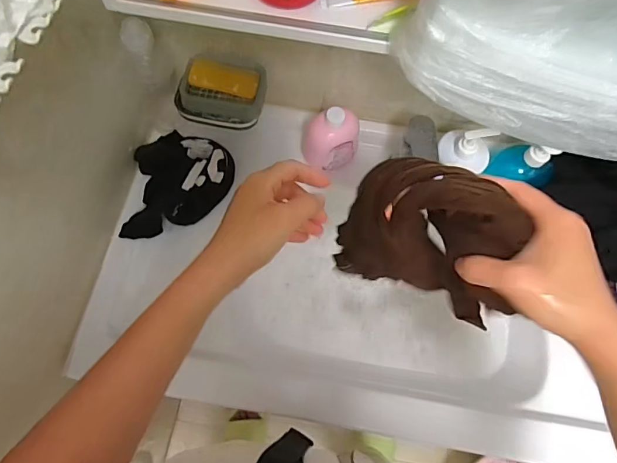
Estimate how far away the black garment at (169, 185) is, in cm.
70.0
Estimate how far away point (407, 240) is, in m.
0.36
